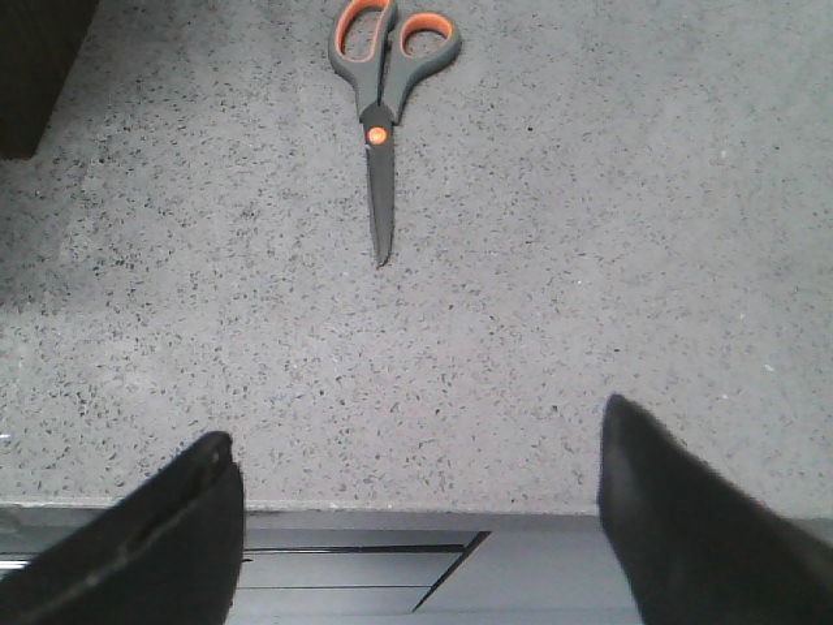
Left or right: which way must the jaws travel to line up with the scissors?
Left.
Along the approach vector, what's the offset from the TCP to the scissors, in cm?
29.0 centimeters.
